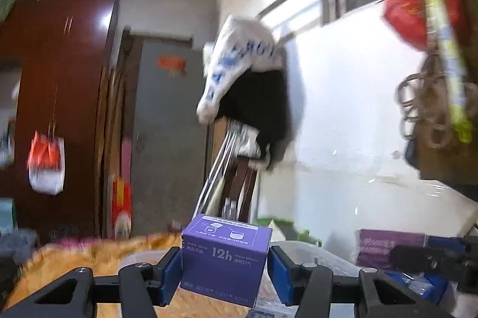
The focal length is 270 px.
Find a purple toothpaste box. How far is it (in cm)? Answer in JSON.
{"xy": [227, 257], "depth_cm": 13.5}
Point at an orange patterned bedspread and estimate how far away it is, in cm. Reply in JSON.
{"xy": [78, 257], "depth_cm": 104.4}
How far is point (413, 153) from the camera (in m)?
0.518
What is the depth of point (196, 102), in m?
2.677
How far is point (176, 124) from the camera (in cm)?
264.6
